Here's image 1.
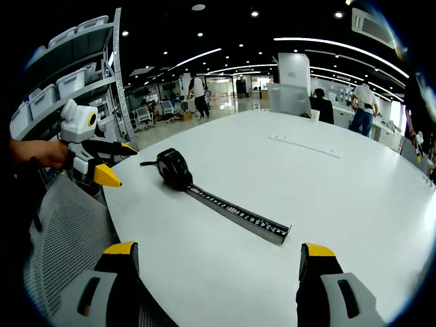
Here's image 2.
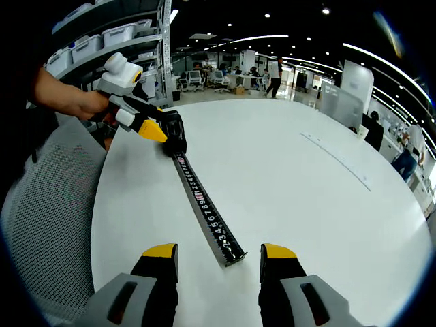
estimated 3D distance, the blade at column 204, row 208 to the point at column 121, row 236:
0.13 meters.
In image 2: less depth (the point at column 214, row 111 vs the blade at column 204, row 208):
The blade at column 204, row 208.
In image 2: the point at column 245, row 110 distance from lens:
0.54 meters.
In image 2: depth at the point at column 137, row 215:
0.18 meters.
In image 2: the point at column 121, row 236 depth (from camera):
0.15 meters.
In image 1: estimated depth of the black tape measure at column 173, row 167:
0.29 meters.
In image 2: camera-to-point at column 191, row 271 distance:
0.13 meters.
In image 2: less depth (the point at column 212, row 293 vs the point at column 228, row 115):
The point at column 212, row 293.
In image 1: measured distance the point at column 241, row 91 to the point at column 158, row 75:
3.29 meters.
